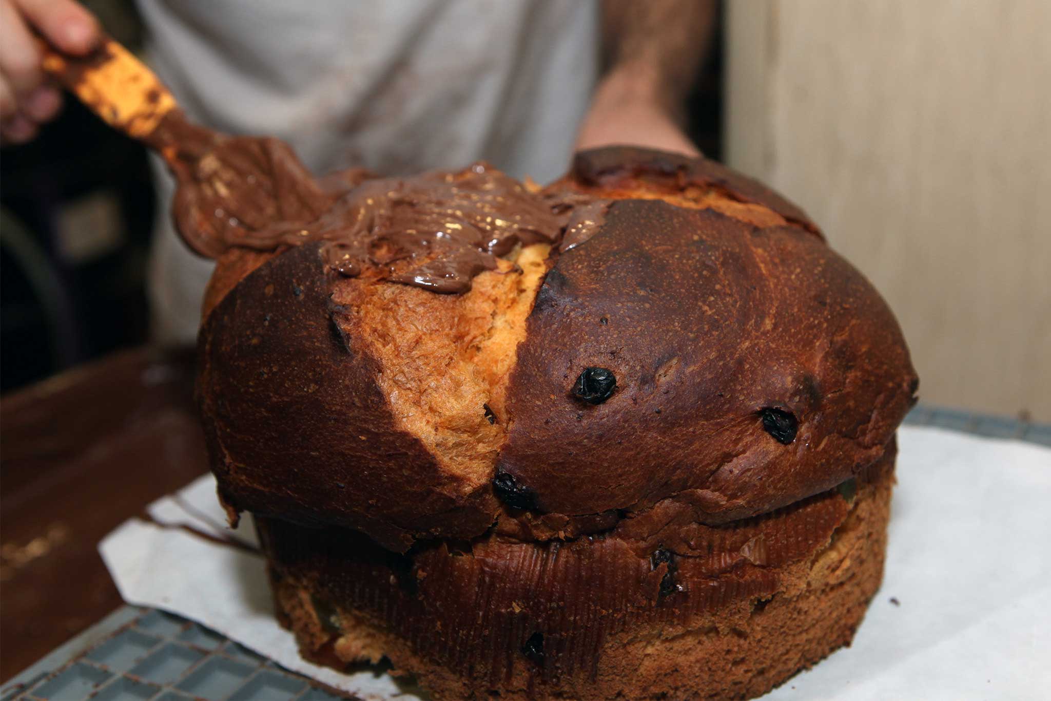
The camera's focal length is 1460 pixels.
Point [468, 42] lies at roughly 707 mm from the camera.
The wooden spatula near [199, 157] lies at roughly 542 mm from the camera.
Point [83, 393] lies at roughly 749 mm from the camera.
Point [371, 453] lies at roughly 439 mm from the camera.
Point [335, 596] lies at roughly 481 mm from the camera.
